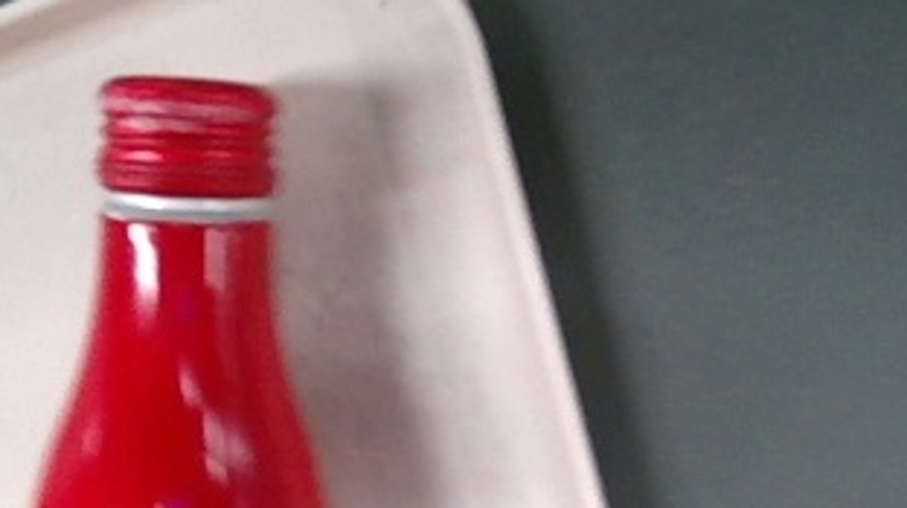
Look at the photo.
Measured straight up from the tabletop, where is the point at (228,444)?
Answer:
Relative to the tabletop, the height of the point at (228,444) is 1.8 inches.
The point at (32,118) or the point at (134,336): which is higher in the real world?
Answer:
Of the point at (32,118) and the point at (134,336), the point at (134,336) is higher.
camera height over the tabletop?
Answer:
The lens's height over the tabletop is 8.0 inches.
